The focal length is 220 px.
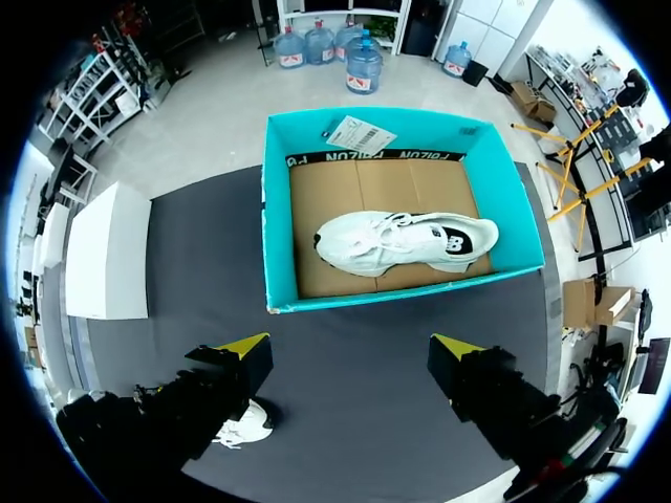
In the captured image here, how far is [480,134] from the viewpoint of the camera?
1.096ft

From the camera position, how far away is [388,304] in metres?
0.381

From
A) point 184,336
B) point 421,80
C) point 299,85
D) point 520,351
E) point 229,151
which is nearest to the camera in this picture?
point 184,336

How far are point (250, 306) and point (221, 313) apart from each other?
0.066m

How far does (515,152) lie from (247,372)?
90.44 inches

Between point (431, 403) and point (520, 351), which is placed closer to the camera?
point (431, 403)

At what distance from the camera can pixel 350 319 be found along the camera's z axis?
37.3cm

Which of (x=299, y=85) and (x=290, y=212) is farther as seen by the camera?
(x=299, y=85)

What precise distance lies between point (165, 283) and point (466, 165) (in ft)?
2.413

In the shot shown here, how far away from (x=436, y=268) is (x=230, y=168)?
4.768 ft

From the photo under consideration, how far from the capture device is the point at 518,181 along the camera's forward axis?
0.281 meters

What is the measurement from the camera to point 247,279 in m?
0.376

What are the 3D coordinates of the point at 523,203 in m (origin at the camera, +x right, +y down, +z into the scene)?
(0.292, -0.092, 0.281)

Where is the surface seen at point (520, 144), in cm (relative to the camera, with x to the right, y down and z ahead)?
(166.6, -112.2, 147.0)

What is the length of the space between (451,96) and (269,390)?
2.408m

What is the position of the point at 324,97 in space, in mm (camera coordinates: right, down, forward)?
(-214, -1274, 1409)

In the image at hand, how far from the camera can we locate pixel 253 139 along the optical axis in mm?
1299

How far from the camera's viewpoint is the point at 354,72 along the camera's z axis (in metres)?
1.236

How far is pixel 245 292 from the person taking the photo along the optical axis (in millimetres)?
371

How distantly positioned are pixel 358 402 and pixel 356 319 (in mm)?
164

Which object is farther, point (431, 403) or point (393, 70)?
point (393, 70)

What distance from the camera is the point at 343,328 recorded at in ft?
1.213

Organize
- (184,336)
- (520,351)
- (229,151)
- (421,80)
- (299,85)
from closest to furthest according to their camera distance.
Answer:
(184,336), (520,351), (229,151), (299,85), (421,80)
